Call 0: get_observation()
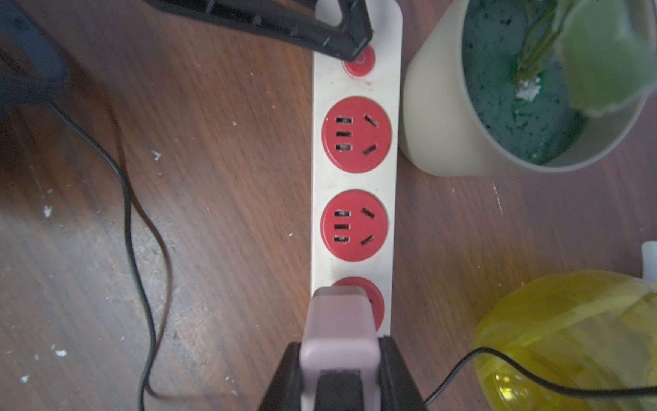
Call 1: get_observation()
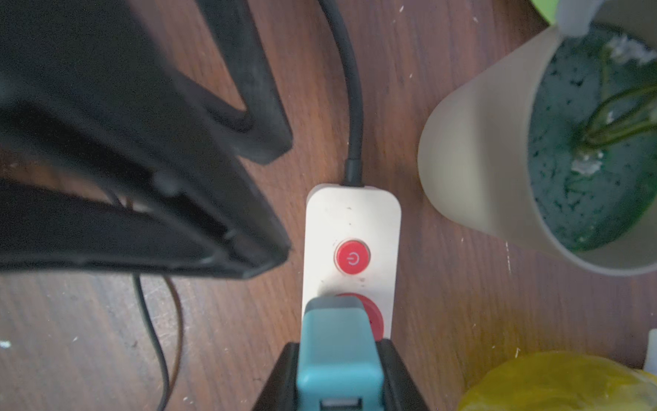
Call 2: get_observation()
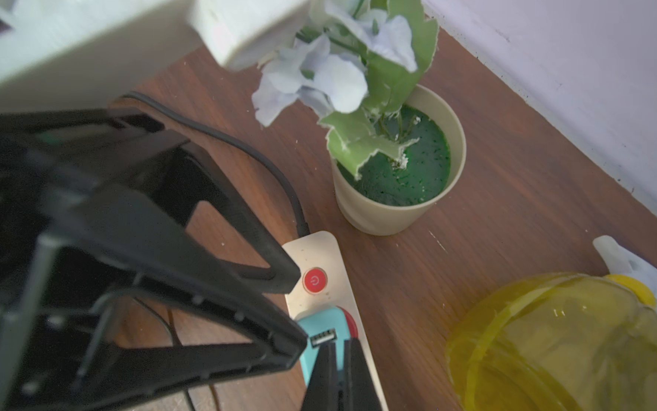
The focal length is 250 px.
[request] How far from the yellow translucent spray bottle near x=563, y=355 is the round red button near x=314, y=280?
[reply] 5.3 inches.
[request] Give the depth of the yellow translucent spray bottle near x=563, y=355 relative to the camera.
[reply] 4.5 inches.
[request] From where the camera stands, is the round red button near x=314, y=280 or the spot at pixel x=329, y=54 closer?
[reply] The spot at pixel x=329, y=54.
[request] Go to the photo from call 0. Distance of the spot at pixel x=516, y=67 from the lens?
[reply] 4.4 inches.
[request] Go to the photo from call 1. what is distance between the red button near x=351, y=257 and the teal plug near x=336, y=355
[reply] 2.0 inches.
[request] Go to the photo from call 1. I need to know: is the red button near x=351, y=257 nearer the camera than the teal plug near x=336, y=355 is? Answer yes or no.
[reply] No.
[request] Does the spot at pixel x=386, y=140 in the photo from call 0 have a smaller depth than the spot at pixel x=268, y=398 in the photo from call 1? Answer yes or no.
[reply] No.
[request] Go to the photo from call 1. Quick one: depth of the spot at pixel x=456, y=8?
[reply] 5.7 inches.
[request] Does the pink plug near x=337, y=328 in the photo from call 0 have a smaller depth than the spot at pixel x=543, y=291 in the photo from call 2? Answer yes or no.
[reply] Yes.
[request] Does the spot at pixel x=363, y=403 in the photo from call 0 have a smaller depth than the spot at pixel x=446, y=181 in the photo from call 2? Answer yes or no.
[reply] Yes.
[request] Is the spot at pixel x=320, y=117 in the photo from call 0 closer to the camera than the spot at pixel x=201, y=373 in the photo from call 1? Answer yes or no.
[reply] Yes.
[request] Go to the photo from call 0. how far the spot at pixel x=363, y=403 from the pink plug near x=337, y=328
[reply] 0.8 inches.
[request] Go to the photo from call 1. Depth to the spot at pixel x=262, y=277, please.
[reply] 5.7 inches.
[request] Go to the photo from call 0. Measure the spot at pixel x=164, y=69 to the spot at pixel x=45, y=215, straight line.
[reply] 4.2 inches.
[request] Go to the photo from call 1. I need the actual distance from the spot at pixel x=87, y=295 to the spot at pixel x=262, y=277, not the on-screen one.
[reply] 3.8 inches.
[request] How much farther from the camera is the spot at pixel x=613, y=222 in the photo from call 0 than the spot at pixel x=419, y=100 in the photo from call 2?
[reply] 1.1 inches.
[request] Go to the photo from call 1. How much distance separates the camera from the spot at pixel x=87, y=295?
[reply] 5.4 inches.
